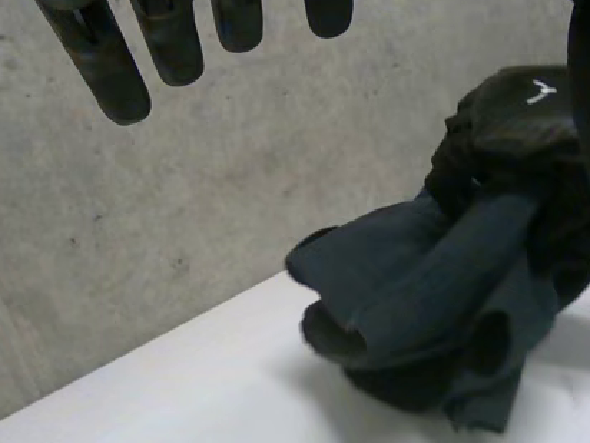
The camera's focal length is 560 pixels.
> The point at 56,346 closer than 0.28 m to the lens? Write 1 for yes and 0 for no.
0
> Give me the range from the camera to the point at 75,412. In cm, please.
58.6 cm.
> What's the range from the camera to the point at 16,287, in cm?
63.8 cm.
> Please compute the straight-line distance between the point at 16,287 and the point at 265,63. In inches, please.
17.4 in.
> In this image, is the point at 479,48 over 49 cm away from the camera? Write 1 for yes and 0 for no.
1
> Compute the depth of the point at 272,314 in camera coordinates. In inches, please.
26.6 in.
